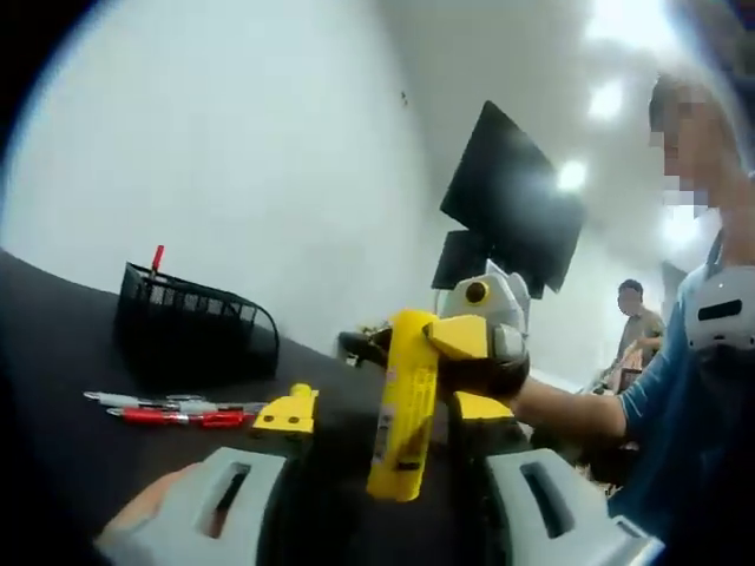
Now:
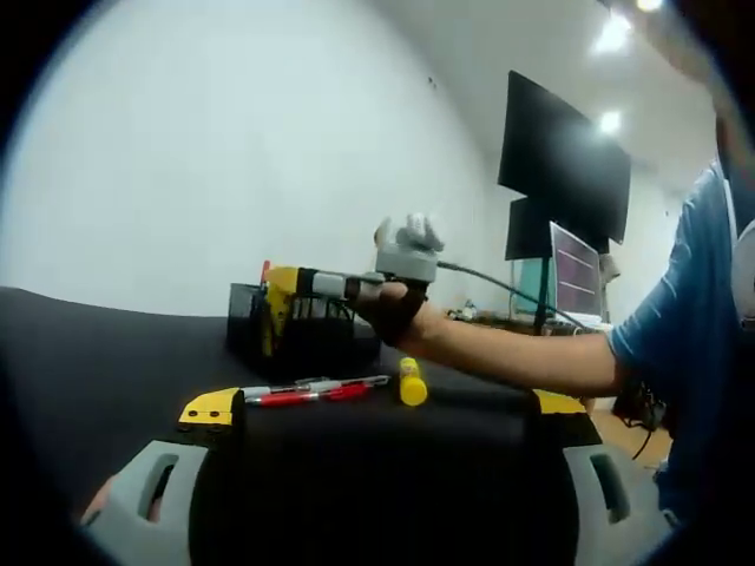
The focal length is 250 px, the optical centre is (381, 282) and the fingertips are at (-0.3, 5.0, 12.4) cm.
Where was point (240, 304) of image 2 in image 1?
[130, 286]
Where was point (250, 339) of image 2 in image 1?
[133, 327]
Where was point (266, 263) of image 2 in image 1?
[159, 248]
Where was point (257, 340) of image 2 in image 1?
[139, 331]
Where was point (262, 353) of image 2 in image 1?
[140, 349]
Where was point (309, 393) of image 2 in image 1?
[178, 414]
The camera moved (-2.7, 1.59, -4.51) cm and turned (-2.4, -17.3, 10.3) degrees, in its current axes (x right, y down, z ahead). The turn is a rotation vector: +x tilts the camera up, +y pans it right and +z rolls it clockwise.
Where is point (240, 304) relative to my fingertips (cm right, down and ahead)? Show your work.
In image 1: (130, 286)
Lens distortion: too large to triangulate
Estimated depth ≈ 29.6 cm
Right of the camera ≈ -19.0 cm
Down from the camera ≈ 3.0 cm
Offset = (right, down, depth) - fingertips = (-19.0, 3.0, 29.6) - (-0.3, 5.0, 12.4) = (-18.7, -2.0, 17.2) cm
Between the fingers? no
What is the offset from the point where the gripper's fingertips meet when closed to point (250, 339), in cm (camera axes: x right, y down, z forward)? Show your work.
In image 1: (133, 327)
Lens distortion: too large to triangulate
Estimated depth ≈ 28.2 cm
Right of the camera ≈ -16.7 cm
Down from the camera ≈ 7.2 cm
Offset = (right, down, depth) - fingertips = (-16.7, 7.2, 28.2) - (-0.3, 5.0, 12.4) = (-16.4, 2.2, 15.8) cm
Between the fingers? no
